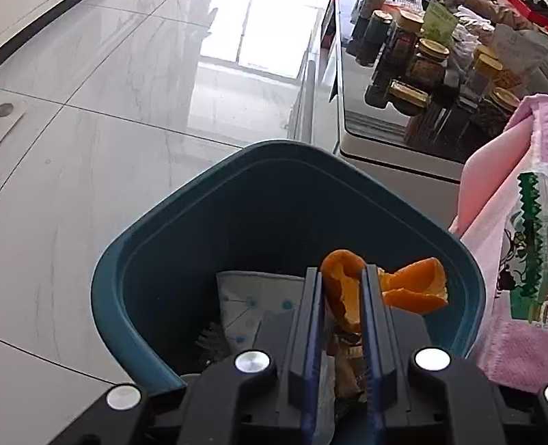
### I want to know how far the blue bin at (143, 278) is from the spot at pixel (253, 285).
~4.0 inches

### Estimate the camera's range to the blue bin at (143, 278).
Approximately 9.4 inches.

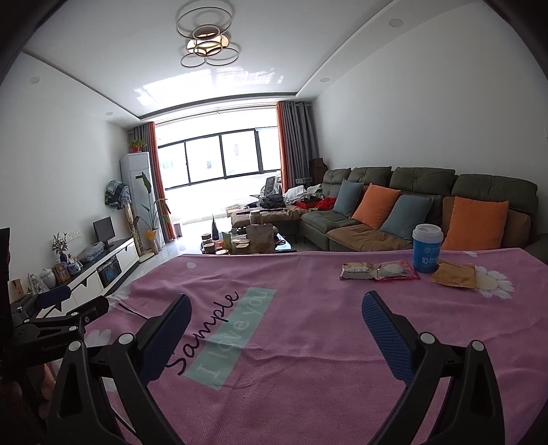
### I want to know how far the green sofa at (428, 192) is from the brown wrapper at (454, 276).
~55.5 inches

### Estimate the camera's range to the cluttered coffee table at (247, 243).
Approximately 46.2 inches.

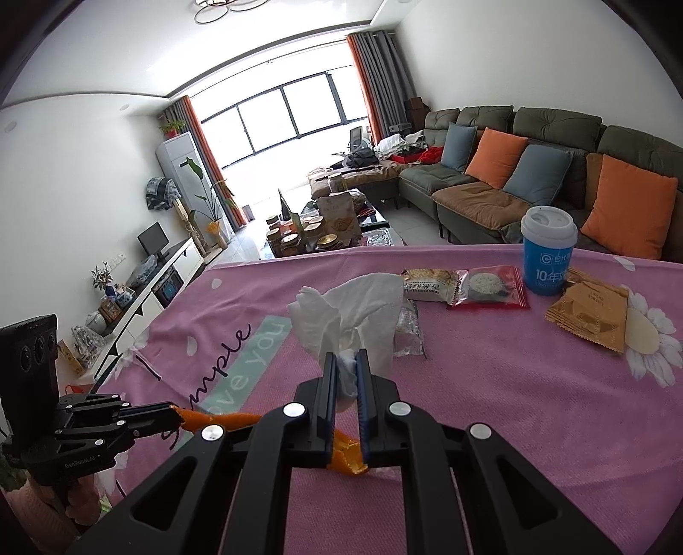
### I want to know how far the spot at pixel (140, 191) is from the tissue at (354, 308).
~132.5 inches

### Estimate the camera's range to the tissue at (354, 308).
Approximately 5.7 inches.

